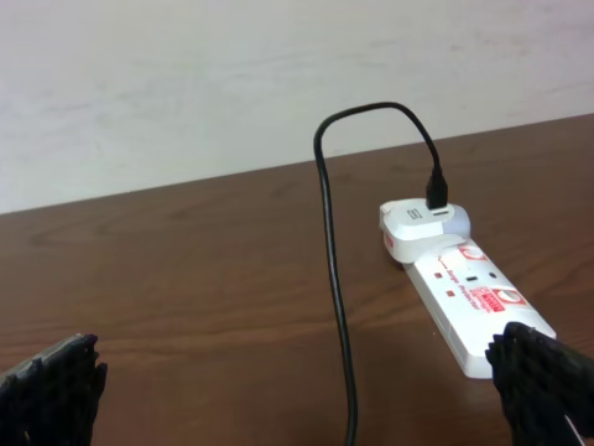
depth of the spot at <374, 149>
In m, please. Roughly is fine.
0.62m
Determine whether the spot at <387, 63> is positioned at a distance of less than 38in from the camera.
yes
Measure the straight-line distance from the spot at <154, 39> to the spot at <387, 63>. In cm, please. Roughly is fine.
32cm
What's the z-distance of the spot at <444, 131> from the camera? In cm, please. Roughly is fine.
62cm
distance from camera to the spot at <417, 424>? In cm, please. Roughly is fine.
25cm
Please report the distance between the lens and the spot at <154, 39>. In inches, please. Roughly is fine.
21in
